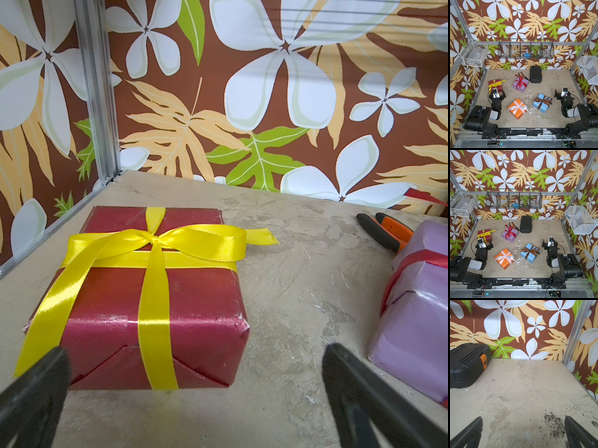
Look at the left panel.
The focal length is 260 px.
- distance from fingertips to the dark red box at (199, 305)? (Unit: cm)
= 7.5
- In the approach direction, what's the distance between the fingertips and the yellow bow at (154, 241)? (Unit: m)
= 0.118
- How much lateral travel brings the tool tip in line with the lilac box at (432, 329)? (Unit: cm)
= right 16.6
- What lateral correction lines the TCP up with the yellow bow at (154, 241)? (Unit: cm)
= left 3.6
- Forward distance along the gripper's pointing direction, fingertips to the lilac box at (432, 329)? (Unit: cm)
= 6.7
